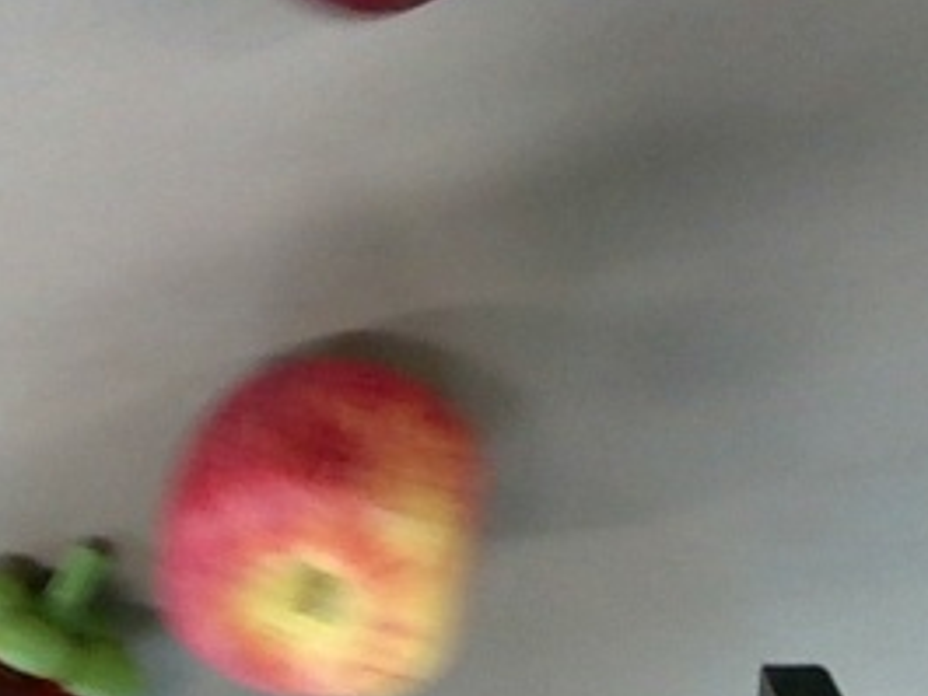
Looking at the apple at (320, 515), how wide is it, in cm?

approx. 6.6 centimeters

Find the distance between the apple at (320, 515) and the camera. Use cm.

approx. 27.4 centimeters

